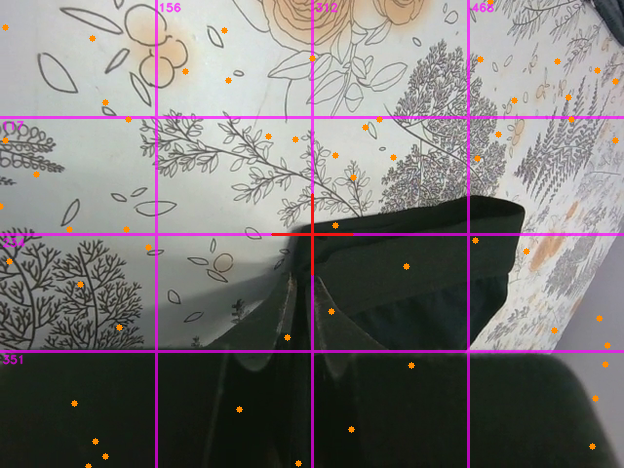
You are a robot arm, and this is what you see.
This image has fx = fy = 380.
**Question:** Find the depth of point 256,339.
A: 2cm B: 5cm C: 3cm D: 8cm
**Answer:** D

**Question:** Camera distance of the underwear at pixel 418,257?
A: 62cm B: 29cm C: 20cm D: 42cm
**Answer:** C

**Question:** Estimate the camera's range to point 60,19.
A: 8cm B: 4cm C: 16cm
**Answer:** A

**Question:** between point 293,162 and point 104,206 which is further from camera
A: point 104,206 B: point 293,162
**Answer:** B

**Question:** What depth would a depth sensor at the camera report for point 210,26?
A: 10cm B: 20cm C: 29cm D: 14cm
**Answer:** A

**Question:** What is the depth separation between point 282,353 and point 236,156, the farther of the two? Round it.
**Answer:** 4cm

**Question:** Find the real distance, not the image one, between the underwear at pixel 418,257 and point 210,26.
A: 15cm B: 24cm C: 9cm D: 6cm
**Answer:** A

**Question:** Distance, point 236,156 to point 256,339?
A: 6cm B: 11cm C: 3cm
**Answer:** A

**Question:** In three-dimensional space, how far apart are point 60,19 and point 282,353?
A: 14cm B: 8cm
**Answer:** B

